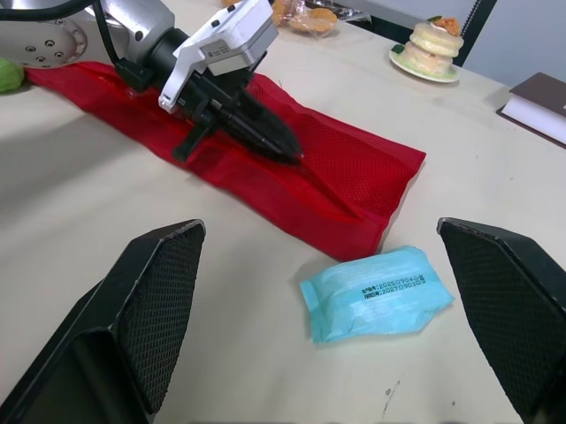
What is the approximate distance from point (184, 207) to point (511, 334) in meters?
0.215

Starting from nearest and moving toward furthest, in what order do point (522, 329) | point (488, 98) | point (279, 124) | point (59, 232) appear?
point (522, 329) < point (59, 232) < point (279, 124) < point (488, 98)

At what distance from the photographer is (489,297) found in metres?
0.077

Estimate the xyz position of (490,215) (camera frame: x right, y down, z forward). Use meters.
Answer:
(0.189, 0.005, 0.314)

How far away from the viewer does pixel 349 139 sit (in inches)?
13.37

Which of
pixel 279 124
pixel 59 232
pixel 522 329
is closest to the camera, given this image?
pixel 522 329

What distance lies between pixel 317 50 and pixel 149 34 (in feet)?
1.220

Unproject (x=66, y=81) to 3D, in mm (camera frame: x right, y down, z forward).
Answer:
(-214, -127, 336)

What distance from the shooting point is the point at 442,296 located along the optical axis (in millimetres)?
218

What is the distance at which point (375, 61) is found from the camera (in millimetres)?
584

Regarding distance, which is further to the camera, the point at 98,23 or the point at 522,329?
the point at 98,23

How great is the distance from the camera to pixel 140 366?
0.201ft

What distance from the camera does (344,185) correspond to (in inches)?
11.51

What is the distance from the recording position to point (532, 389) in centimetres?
6.4

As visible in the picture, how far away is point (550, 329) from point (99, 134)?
12.48 inches

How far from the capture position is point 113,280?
65 millimetres

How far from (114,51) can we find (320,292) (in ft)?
0.738

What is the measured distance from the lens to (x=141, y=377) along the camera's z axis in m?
0.062

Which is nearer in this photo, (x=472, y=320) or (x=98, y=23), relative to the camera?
(x=472, y=320)

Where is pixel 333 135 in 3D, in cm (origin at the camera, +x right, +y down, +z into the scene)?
(4.9, -7.4, 34.1)

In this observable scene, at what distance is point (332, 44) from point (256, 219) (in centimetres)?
46.5

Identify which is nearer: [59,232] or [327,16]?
[59,232]

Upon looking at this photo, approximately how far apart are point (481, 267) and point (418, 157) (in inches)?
11.86
